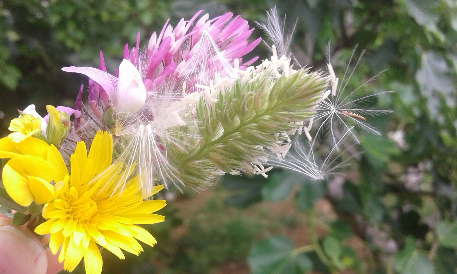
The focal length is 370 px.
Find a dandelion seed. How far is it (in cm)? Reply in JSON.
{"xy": [346, 106], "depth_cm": 9.1}
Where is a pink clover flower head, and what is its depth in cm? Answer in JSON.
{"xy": [172, 62], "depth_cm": 8.6}
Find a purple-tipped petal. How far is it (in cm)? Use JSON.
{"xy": [98, 78], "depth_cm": 8.1}
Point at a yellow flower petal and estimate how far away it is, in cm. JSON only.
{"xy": [33, 168], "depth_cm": 7.2}
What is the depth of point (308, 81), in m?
0.071
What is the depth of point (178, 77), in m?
0.087
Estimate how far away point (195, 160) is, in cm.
8.1
